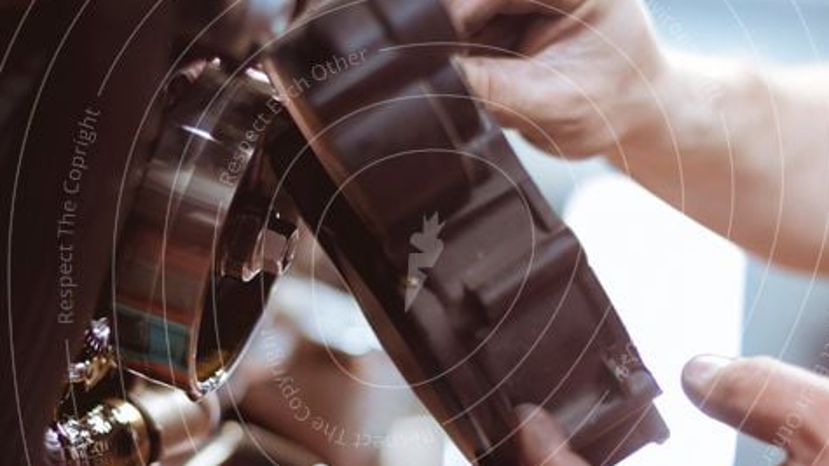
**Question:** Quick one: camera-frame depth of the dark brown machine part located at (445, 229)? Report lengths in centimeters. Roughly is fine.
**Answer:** 63 centimeters

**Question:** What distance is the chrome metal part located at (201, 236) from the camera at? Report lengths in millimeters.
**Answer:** 596 millimeters

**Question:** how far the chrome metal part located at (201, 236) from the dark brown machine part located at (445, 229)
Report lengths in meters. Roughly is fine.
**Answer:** 0.09 meters

